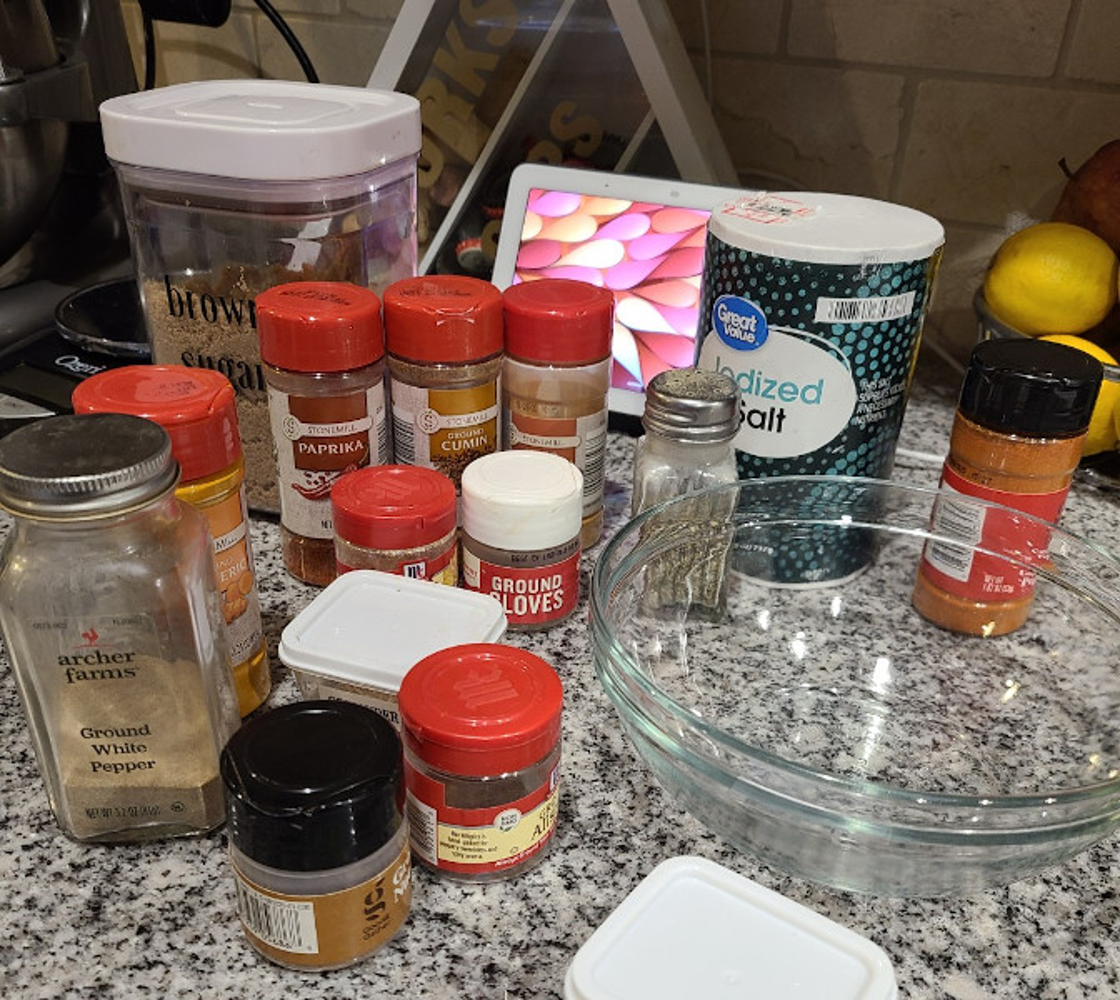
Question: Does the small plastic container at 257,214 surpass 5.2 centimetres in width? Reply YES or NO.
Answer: YES.

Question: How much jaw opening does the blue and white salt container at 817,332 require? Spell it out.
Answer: Eight centimetres.

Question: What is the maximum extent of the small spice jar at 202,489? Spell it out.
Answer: Eleven centimetres.

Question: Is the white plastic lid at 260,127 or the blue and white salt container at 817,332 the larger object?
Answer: The blue and white salt container.

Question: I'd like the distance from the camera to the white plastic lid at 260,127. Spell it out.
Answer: Sixty centimetres.

